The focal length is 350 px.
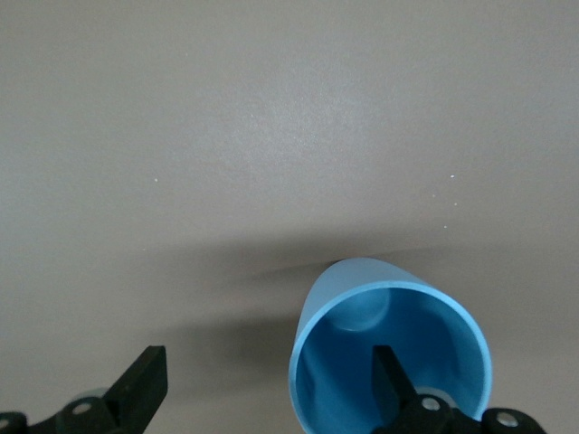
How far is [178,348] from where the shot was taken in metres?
0.244

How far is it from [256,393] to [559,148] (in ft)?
0.851

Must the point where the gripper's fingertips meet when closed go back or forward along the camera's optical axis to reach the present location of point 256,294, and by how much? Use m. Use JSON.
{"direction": "forward", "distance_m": 0.073}

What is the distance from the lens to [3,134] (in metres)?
0.227

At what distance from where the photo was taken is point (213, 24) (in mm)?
216

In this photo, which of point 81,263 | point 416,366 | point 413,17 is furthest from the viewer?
point 81,263

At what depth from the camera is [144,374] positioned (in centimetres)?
12.8

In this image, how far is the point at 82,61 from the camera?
0.220m

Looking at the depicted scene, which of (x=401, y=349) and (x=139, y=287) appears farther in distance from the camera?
(x=139, y=287)

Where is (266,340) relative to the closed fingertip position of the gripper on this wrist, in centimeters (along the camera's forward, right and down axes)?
(7.8, -0.8, 2.0)

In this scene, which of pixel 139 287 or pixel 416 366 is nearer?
pixel 416 366

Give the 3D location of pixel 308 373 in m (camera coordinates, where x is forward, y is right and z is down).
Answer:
(0.176, 0.008, 0.077)

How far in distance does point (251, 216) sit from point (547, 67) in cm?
20.7

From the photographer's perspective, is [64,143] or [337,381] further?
[64,143]

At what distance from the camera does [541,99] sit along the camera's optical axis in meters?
0.218

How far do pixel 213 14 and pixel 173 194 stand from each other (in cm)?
11.5

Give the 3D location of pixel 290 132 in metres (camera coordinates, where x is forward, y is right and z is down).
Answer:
(0.223, -0.001, -0.056)

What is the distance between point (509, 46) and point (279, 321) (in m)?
0.229

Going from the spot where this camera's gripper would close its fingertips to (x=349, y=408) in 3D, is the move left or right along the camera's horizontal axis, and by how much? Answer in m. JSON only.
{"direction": "right", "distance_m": 0.040}

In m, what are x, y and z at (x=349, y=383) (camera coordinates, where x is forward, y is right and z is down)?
(0.196, 0.032, 0.092)

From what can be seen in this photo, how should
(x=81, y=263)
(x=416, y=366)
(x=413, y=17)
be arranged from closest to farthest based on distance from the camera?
(x=416, y=366), (x=413, y=17), (x=81, y=263)

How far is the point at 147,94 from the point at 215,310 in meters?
0.149

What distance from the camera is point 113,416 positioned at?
0.109m

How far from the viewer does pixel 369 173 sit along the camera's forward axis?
0.226 meters

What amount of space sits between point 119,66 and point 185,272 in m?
0.139

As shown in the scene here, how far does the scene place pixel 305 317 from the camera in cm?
15.6

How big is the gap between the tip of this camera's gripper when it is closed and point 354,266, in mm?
68
